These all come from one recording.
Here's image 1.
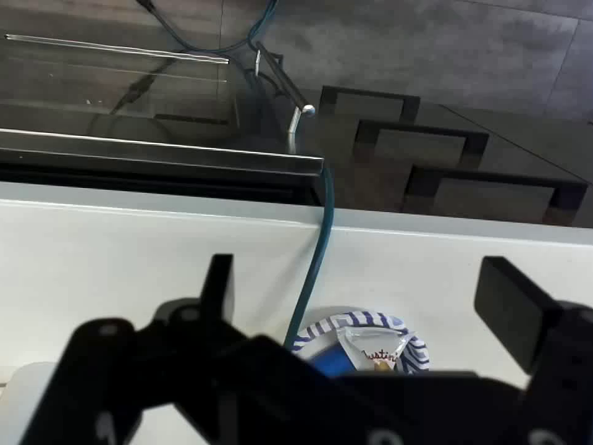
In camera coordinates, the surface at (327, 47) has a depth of 161.1 centimetres.
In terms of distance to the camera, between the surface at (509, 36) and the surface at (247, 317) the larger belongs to the surface at (509, 36).
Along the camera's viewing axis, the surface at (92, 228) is 36.3 centimetres out.
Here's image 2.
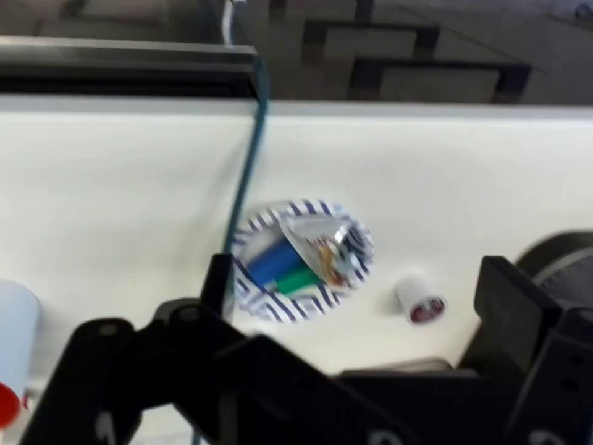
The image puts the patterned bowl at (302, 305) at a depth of 48.1 centimetres.
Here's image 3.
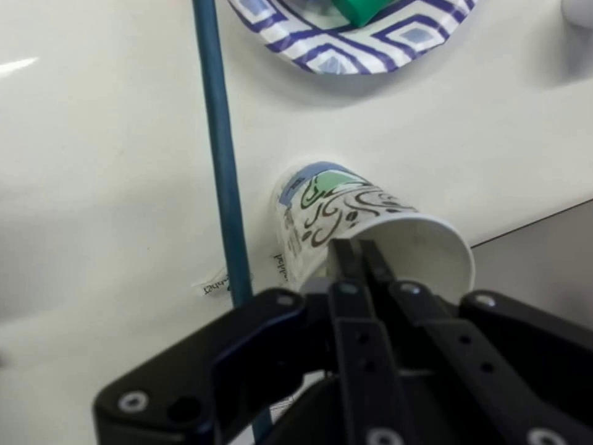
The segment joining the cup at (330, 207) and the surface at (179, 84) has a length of 11.0 centimetres.
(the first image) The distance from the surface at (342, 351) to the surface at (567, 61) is 179.0 centimetres.
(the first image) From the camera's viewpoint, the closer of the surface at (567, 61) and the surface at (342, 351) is the surface at (342, 351).
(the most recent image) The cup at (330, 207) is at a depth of 22.4 centimetres.
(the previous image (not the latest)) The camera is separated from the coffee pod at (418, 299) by 49.7 centimetres.
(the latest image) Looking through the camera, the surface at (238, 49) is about 24.9 centimetres away.
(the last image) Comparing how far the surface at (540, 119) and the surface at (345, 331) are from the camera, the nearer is the surface at (345, 331).
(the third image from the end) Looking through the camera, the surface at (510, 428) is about 7.4 centimetres away.
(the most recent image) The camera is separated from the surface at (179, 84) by 25.0 centimetres.
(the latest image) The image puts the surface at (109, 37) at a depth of 23.0 centimetres.
